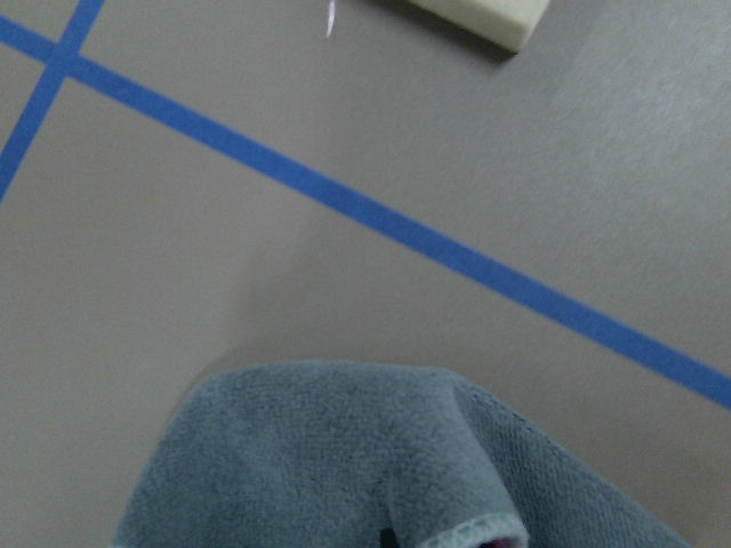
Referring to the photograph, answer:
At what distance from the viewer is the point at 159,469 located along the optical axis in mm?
180

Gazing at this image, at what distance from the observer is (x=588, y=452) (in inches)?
7.44

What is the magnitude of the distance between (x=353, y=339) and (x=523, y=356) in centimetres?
6.3

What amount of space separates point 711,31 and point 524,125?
2.99 inches

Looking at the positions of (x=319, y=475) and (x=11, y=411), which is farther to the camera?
(x=11, y=411)

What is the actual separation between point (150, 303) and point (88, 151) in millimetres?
68

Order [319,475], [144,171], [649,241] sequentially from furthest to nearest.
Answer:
[144,171] > [649,241] > [319,475]

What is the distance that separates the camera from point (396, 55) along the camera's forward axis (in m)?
0.205

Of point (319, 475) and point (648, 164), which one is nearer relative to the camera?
point (319, 475)

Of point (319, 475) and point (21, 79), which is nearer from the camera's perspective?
point (319, 475)

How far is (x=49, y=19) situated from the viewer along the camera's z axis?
220 millimetres

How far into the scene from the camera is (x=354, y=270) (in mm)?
201

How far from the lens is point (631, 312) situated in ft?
0.626

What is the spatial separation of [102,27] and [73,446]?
0.170 m

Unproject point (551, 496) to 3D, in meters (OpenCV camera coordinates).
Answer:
(0.056, 0.068, 0.161)

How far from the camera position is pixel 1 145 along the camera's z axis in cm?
21.9

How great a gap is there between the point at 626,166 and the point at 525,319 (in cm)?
6.7

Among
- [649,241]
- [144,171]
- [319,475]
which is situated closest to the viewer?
[319,475]

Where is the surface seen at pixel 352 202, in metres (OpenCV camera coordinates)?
(-0.006, -0.027, 0.203)

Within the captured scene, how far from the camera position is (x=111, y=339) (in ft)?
0.685

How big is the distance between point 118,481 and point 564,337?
17.9cm

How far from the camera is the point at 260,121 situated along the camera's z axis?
8.21 inches

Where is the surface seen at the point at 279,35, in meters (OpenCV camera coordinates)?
(-0.035, -0.094, 0.210)
